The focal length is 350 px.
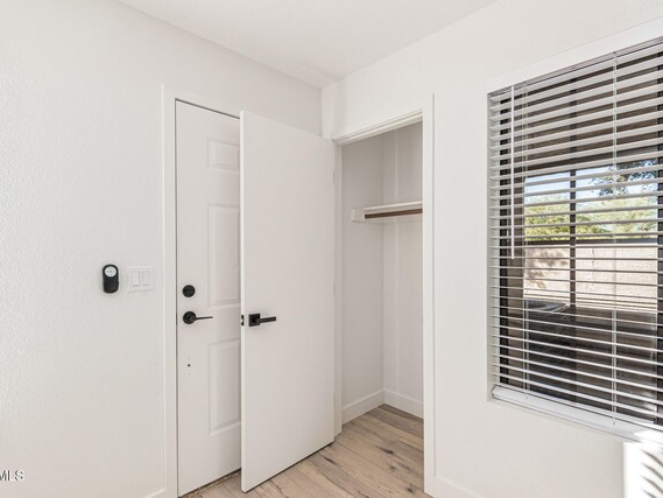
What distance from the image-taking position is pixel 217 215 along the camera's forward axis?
2.03m

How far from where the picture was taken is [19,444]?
1.38 m

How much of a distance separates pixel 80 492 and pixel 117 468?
153mm

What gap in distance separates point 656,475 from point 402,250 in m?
1.95

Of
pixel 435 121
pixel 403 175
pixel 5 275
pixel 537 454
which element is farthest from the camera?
pixel 403 175

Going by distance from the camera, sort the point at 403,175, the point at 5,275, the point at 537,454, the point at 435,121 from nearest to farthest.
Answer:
the point at 5,275
the point at 537,454
the point at 435,121
the point at 403,175

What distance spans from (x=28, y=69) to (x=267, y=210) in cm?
121

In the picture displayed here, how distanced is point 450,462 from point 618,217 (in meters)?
1.43

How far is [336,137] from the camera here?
2.48 m

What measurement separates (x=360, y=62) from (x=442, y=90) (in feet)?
2.01

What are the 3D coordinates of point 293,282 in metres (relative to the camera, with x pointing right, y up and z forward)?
(-0.24, -0.21, 2.19)

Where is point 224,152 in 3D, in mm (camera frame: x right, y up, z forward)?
(-635, 570, 2055)

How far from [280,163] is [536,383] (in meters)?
1.74

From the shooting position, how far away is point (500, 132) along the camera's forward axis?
180 cm

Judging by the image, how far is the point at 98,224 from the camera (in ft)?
5.23

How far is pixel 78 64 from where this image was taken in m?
1.54

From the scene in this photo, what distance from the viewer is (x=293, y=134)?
2186mm

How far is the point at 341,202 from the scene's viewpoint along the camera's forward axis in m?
2.74

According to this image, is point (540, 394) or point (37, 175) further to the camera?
point (540, 394)

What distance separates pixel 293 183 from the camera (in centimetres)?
218

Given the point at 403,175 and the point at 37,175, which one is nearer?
the point at 37,175

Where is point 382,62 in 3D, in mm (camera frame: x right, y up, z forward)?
(315, 1163, 2223)

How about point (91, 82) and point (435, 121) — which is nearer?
point (91, 82)
